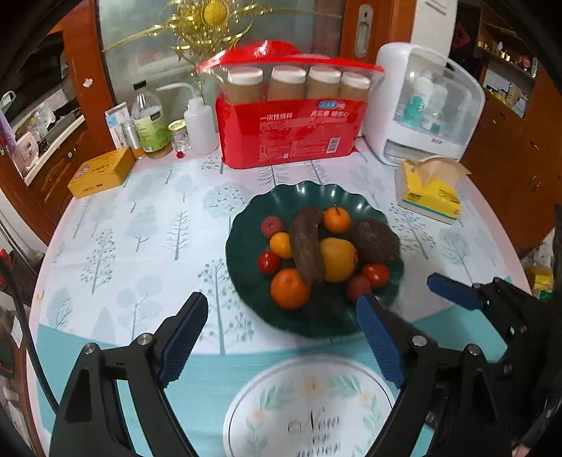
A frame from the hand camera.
Operator: Hey, how wide's the small red tomato at (268, 262)? A rough figure will do. Reply in plain English.
Robot: 27 millimetres
Operator: Depth check: which is nearer the camera, the dark green scalloped plate at (328, 315) or the yellow box at (104, 172)? Reply in plain English.
Robot: The dark green scalloped plate is in front.
Operator: How far is the yellow box at (104, 172) from the small red tomato at (268, 262)? A rough figure will do. Reply in plain English.
Robot: It comes to 425 millimetres.
